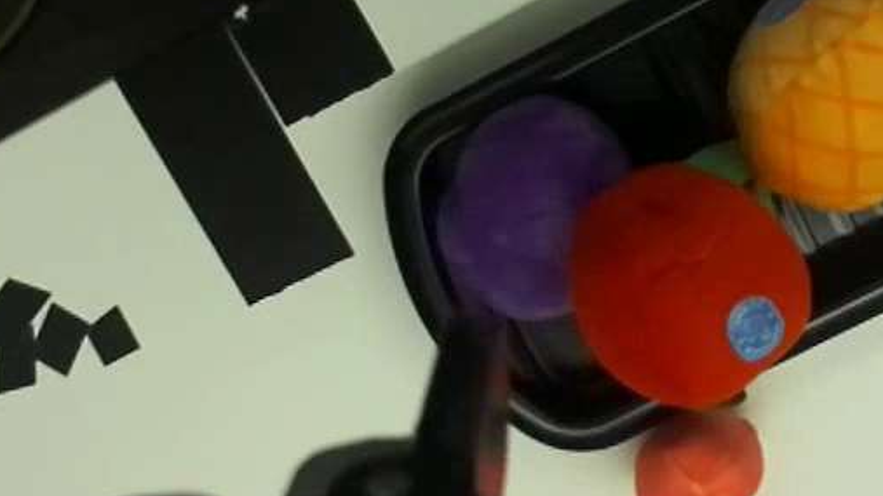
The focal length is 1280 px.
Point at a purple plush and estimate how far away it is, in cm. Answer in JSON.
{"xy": [540, 160], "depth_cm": 45.2}
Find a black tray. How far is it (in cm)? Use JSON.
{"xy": [640, 65], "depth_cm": 48.7}
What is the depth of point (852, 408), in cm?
53.5
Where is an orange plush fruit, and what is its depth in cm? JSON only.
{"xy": [864, 68], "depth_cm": 41.7}
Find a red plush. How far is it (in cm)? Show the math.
Position in the image: (687, 268)
Edges: (602, 194), (758, 373)
Apparent span = √((758 - 602)² + (373 - 194)²) = 237 px
True span ≈ 7.7 cm
Distance from the camera = focal length × true span / apparent span = 1280 × 7.7 / 237 = 41.6 cm
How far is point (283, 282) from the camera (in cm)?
52.2
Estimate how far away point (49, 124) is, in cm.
50.8
